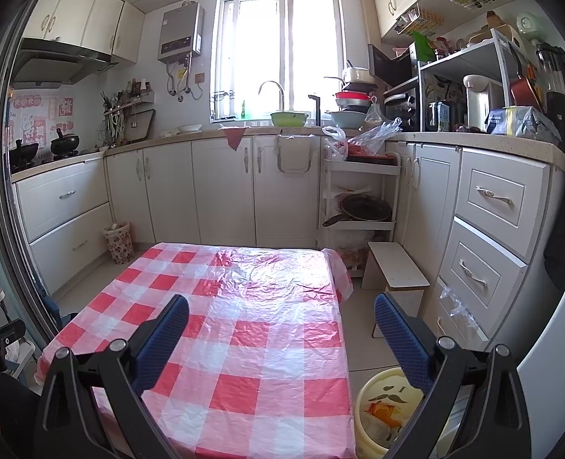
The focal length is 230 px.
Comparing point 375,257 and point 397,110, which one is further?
point 397,110

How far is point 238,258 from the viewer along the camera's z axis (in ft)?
1.816

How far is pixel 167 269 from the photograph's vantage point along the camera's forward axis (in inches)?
19.63

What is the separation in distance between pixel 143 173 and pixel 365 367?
5.230 ft

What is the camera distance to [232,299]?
409 millimetres

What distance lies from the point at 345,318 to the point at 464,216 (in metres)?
0.636

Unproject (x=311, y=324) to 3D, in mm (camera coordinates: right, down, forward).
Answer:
(47, 153, 348)

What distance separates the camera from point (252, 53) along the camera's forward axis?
1.509 m

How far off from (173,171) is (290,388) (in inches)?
53.34

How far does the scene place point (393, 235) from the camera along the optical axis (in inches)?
42.64

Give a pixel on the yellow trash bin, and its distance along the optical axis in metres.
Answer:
(385,417), 0.420 metres

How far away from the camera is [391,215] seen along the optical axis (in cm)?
107.7

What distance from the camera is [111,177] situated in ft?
4.212

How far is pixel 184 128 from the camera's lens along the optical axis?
144.4 centimetres

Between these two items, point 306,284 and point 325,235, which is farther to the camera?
point 325,235

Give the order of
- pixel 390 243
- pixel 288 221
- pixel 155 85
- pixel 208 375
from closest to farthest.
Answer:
pixel 208 375
pixel 390 243
pixel 288 221
pixel 155 85

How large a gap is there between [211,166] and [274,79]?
987mm

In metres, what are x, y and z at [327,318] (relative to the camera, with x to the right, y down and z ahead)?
(0.075, 0.148, 0.358)
